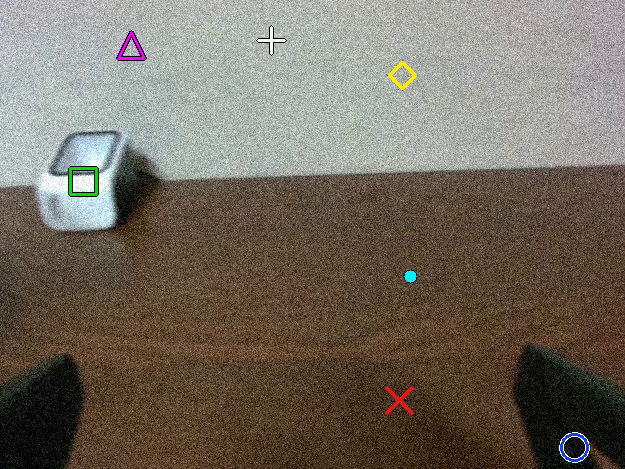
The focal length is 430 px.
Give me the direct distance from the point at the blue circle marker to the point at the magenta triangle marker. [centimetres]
~58.5 centimetres
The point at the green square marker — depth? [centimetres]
~46.3 centimetres
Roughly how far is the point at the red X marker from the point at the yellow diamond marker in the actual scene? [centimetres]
~40.7 centimetres
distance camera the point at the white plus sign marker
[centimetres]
~52.1 centimetres
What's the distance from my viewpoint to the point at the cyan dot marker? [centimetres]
~40.2 centimetres
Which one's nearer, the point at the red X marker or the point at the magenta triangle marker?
The point at the red X marker
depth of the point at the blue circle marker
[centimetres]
~8.5 centimetres
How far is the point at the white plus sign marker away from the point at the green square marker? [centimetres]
~27.8 centimetres
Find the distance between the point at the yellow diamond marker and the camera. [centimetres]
~54.4 centimetres
